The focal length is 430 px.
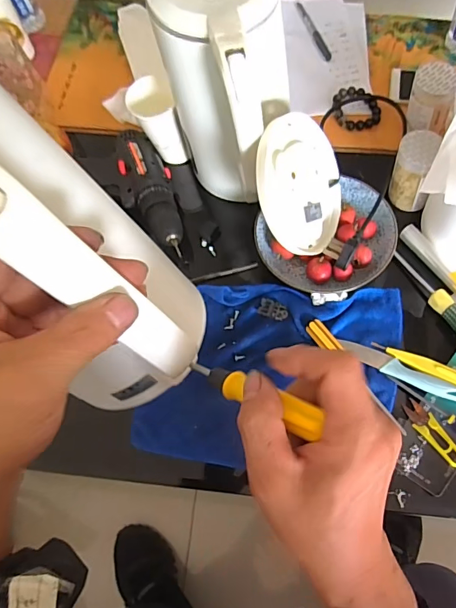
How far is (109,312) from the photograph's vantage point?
227 mm

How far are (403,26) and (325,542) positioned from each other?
2.637 feet

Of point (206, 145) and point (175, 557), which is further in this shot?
point (175, 557)

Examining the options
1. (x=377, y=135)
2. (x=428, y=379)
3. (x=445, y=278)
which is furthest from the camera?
(x=377, y=135)

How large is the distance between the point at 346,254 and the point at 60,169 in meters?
0.32

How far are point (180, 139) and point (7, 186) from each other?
47.6 centimetres

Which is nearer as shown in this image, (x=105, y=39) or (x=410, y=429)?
(x=410, y=429)

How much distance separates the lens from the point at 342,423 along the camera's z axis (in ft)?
0.66

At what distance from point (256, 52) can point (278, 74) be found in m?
0.08

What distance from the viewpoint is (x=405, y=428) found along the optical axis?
1.462ft

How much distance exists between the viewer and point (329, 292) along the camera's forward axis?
1.717ft

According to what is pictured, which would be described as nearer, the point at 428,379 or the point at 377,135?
the point at 428,379

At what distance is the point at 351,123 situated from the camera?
0.65 meters

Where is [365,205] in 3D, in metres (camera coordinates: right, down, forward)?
(0.189, -0.126, 0.574)

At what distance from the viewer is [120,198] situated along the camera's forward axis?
617mm

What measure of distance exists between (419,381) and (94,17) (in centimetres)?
77.2

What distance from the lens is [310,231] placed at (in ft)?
1.71

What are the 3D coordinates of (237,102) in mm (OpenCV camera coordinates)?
(17, -182, 445)

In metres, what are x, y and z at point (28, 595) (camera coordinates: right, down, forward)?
(-0.095, 0.144, 0.211)

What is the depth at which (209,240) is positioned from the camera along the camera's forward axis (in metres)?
0.61

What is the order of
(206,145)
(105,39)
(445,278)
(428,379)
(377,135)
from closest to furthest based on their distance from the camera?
(428,379)
(445,278)
(206,145)
(377,135)
(105,39)

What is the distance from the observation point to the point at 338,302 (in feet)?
1.71

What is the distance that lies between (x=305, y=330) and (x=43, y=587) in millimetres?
369
